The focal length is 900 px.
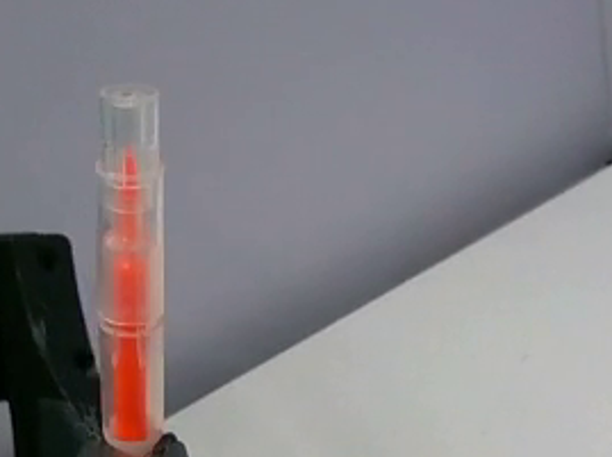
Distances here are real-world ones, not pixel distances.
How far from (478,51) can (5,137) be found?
43.2 cm

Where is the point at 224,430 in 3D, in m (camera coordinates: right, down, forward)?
(-0.068, 0.168, 0.731)

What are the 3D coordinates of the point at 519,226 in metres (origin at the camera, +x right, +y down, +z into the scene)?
(0.193, 0.001, 0.867)

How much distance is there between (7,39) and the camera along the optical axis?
644 millimetres

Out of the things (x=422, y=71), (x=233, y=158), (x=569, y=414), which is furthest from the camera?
(x=422, y=71)

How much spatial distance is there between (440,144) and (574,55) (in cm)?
15.8

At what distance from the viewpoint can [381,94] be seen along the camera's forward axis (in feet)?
2.691

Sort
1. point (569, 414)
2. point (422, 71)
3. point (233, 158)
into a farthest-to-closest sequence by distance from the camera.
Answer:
point (422, 71), point (233, 158), point (569, 414)

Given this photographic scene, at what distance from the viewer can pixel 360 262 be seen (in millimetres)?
870

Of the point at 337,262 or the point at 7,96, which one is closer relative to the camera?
the point at 7,96

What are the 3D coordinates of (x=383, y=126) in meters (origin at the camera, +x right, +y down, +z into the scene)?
(0.065, -0.088, 0.832)

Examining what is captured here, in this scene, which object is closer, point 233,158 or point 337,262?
point 233,158

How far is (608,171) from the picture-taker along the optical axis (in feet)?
2.955

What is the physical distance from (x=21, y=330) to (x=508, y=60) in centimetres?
70.9

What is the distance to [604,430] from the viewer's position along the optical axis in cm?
63.0

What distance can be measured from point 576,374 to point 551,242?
17.7 centimetres

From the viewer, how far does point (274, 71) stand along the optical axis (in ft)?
2.497

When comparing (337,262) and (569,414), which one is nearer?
(569,414)

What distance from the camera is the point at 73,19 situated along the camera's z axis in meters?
0.665

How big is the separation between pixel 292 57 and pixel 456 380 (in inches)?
11.57

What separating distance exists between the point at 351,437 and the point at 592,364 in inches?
7.23

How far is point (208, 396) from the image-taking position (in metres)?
0.785

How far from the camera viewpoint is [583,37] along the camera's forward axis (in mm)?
911
